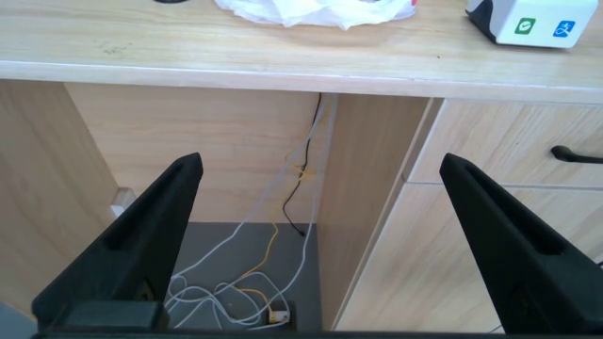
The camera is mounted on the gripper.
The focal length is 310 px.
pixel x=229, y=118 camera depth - 0.834 meters
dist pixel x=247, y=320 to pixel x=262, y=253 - 0.221 meters
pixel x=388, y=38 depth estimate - 0.337 meters
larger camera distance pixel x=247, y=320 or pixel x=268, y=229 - Pixel x=268, y=229
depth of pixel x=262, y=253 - 1.092 meters
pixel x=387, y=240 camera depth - 0.477 meters
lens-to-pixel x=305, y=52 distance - 0.310 meters
